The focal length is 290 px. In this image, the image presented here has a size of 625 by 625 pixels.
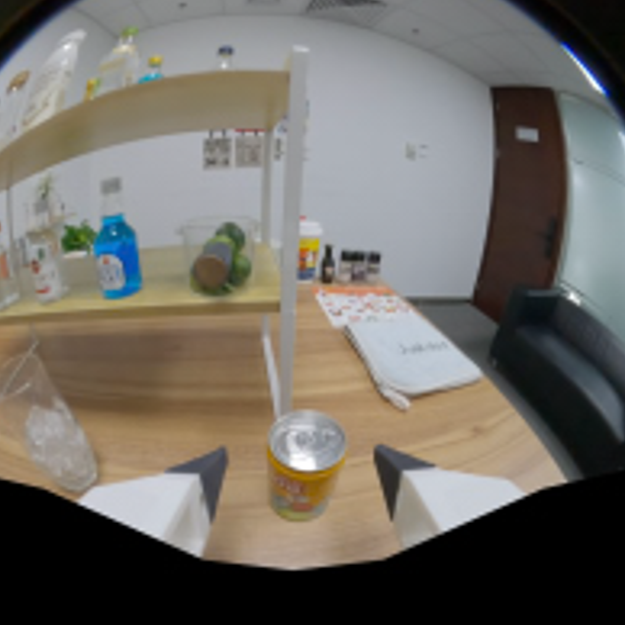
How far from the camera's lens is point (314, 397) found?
1.120 ft

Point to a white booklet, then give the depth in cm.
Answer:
(407, 359), 39.8 cm

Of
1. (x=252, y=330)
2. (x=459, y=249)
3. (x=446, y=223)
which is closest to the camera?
(x=252, y=330)

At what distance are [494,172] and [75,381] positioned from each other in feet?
10.522

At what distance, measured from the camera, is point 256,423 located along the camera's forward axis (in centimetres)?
29.3

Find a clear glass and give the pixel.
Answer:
(40,423)

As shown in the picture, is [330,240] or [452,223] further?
[452,223]

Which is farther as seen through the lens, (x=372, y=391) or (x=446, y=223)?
(x=446, y=223)

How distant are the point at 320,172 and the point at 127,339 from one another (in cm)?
182.0

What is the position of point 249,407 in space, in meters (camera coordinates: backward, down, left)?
(-0.314, 0.113, 0.073)

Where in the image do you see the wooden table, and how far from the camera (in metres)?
[175,381], 0.337 metres

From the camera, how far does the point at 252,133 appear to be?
1608mm

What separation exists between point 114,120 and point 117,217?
9.8 centimetres

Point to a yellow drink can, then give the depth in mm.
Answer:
(307,465), 154 mm

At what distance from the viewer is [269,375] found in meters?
0.368

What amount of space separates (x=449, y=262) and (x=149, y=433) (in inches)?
107.17

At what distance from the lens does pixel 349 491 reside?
0.224 metres

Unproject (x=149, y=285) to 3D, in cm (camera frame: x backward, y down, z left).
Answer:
(-22.2, -2.5, 14.5)

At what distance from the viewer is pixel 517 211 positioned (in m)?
1.953

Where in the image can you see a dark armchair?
(578, 378)

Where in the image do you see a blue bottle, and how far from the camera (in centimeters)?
(117, 256), 17.7 centimeters

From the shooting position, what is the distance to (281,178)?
1.801 meters

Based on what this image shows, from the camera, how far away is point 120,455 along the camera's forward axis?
21.5cm
